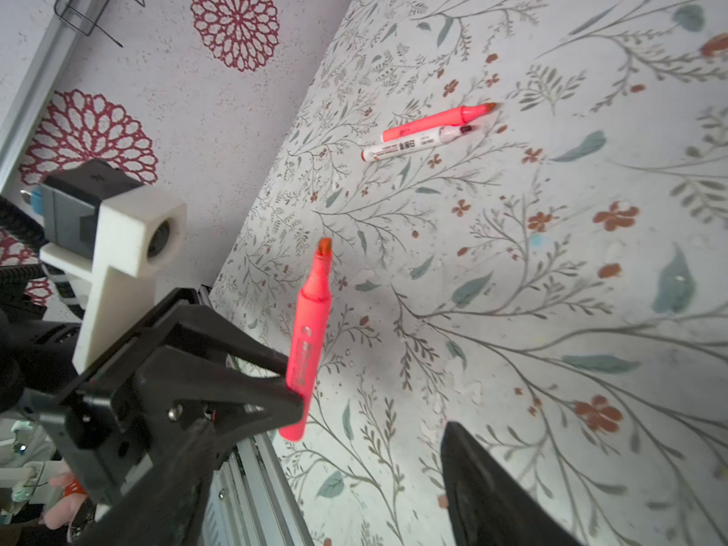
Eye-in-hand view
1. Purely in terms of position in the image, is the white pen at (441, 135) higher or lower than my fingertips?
higher
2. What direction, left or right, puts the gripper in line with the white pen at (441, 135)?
right
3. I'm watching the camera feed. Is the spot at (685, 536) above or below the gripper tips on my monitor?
below
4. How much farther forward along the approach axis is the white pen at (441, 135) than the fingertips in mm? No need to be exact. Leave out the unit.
226
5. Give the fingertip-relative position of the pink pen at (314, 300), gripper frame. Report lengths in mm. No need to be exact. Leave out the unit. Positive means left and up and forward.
[4, 15, 51]
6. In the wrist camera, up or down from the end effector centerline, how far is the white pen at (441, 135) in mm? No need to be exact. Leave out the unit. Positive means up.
62
